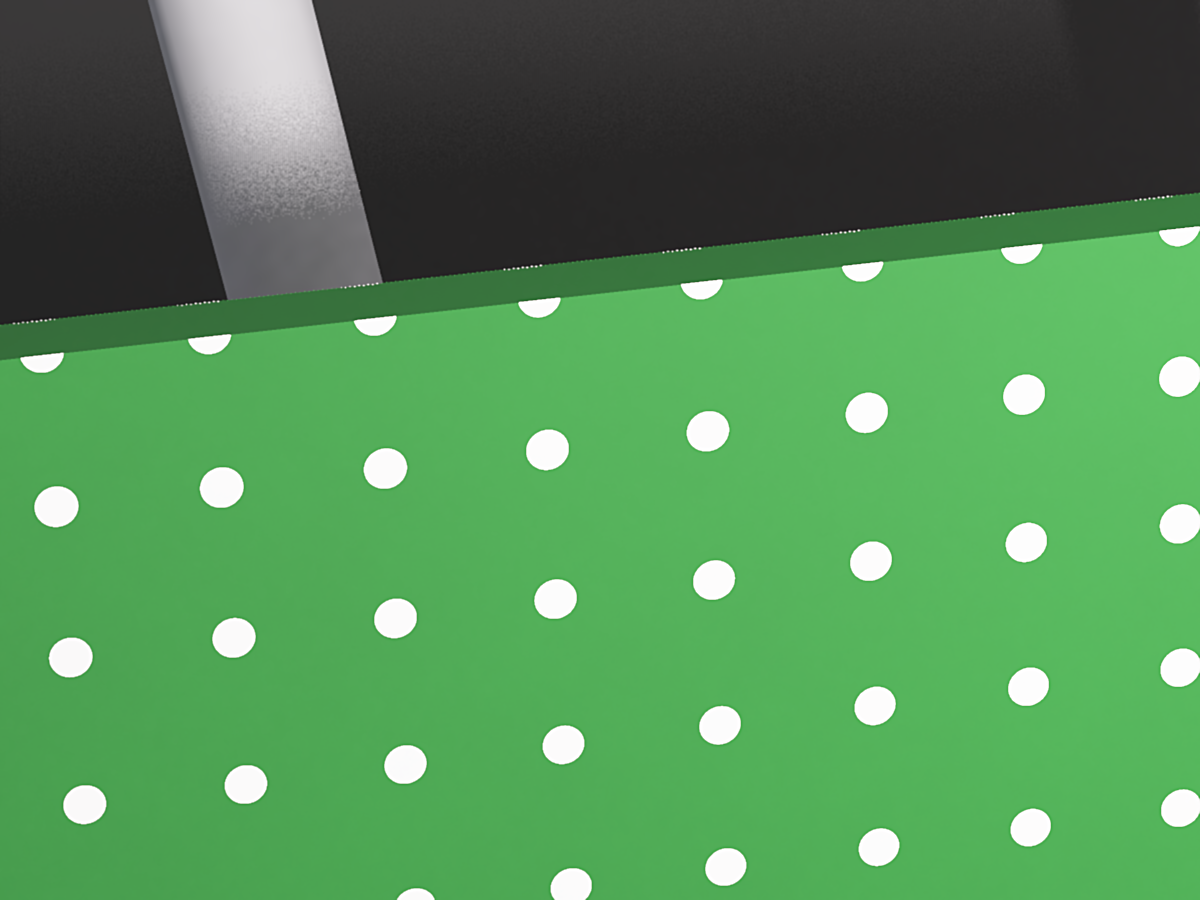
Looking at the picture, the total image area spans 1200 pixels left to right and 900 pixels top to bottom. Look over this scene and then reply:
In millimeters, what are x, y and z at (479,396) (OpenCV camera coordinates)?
(-25, -11, 1060)

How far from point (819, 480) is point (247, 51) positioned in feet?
2.77

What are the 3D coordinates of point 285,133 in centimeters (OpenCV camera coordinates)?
(-11.8, -11.8, 191.0)

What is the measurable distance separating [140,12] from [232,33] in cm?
65.3

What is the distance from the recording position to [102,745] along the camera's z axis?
42.28 inches

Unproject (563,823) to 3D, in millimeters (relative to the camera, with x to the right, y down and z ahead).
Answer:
(-8, 81, 1101)

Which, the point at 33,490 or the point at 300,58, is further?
the point at 300,58

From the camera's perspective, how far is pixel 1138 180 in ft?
8.75

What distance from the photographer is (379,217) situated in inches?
102.22

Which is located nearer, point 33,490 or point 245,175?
point 33,490

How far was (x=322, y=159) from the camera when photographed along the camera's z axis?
6.308 feet

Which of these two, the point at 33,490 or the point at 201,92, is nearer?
the point at 33,490

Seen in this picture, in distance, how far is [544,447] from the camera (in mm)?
1067

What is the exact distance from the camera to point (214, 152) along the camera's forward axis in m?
1.92

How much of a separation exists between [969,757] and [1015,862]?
0.03 m

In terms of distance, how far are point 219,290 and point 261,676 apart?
1530 mm

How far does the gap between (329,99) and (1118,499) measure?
866 mm

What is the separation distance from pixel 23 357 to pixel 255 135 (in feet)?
2.87

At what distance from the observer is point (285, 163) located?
6.281 feet

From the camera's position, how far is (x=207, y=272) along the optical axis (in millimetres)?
2590

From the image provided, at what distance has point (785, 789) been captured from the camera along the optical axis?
110.8cm
